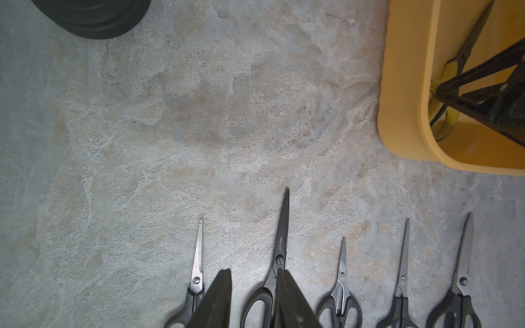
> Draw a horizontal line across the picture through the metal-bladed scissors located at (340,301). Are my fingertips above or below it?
Above
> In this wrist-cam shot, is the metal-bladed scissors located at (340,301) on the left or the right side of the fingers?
Right
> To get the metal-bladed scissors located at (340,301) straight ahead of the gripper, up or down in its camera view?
Down
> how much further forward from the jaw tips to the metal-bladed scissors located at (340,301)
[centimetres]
6.5 centimetres
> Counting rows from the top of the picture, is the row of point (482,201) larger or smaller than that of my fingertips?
Smaller
